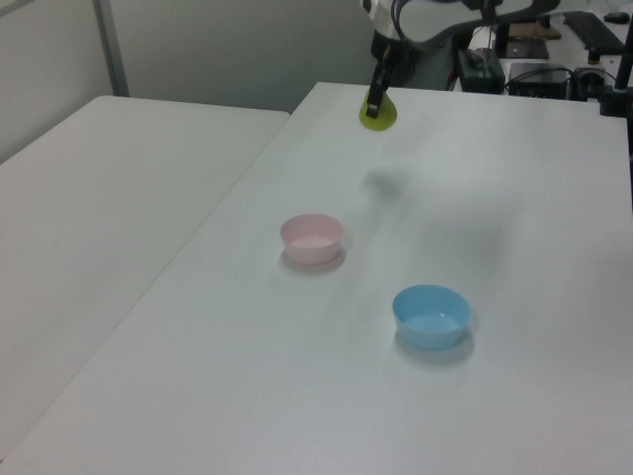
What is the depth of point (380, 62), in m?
1.266
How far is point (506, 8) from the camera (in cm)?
98.8
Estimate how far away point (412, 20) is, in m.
1.064
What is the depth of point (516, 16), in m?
0.990
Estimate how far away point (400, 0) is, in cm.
108.6
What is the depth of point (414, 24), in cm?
106.6
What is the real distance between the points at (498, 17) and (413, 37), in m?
0.135
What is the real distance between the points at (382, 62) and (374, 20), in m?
0.078
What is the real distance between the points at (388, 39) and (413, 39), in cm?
16.8
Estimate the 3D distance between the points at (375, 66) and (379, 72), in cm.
2.4
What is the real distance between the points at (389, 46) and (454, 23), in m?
0.214
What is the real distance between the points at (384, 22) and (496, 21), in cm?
24.7
